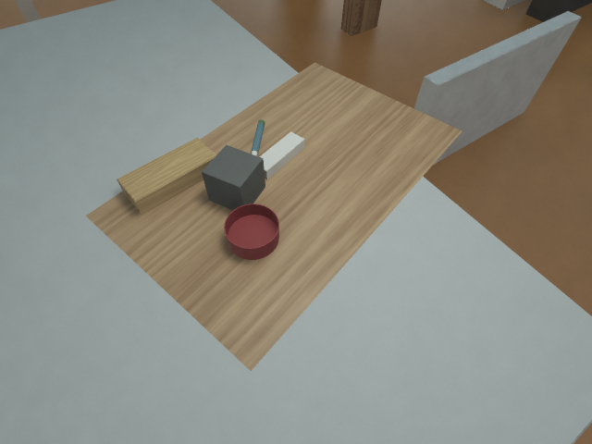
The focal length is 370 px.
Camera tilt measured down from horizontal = 54 degrees
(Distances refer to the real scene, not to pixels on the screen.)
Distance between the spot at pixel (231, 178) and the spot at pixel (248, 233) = 0.07 m
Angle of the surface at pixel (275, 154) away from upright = 89 degrees
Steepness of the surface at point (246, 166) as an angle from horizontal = 0 degrees
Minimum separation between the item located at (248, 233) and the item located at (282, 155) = 0.07 m
